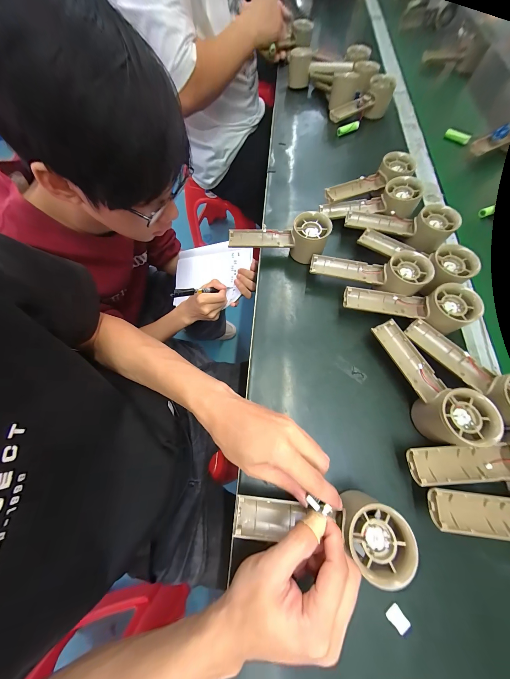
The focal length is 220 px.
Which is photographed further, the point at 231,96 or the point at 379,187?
the point at 231,96

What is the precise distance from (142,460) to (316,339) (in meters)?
0.30

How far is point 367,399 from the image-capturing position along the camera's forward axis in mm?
284

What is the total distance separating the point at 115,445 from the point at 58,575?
115mm

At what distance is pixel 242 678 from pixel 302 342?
353mm

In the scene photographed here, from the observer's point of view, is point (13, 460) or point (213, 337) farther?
point (213, 337)

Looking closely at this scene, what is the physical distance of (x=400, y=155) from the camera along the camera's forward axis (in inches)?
15.07

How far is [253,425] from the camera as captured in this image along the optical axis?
20.7 centimetres

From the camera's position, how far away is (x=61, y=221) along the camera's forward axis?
14.81 inches

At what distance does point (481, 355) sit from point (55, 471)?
0.54 meters

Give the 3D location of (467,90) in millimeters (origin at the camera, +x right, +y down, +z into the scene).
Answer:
(588, -689, 603)

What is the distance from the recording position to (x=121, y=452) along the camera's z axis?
28.4 centimetres

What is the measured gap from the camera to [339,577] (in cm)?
16.2

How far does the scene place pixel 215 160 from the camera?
0.75 metres

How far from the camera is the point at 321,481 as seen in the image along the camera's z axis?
0.20 m

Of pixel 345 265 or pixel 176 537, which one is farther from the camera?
pixel 176 537

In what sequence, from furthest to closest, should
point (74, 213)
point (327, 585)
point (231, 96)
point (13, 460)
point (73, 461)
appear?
point (231, 96)
point (74, 213)
point (73, 461)
point (13, 460)
point (327, 585)

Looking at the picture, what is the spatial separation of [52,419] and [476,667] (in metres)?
0.48

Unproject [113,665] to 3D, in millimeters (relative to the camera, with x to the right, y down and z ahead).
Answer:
(-126, 291, 195)

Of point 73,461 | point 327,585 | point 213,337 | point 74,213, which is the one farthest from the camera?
point 213,337

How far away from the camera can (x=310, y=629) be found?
0.15 meters

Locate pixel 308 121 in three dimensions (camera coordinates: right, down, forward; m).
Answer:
(0.135, -0.553, 0.552)

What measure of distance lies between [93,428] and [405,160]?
2.086 feet
